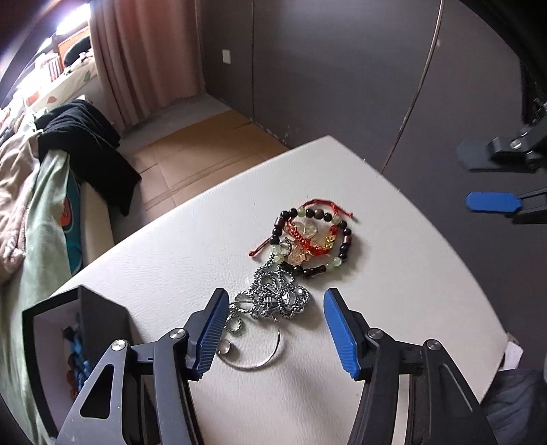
Operator: Seen from the camera, which is farther off, the surface at (344,238) or the surface at (443,139)?
Robot: surface at (443,139)
Operator: distance from camera to the surface at (361,320) in centimeters? Leave out the unit.
Robot: 8.4
Operator: Which has the larger distance to the camera, the surface at (117,157) or the white table at (393,274)?
Robot: surface at (117,157)
Operator: Find the distance between the surface at (434,240) and the camera. Measure in centimeters. Leave out the unit.
Robot: 17.3
Operator: How far from the camera would you say the surface at (436,208) is in centimeters? Leave out the unit.
Robot: 45.6
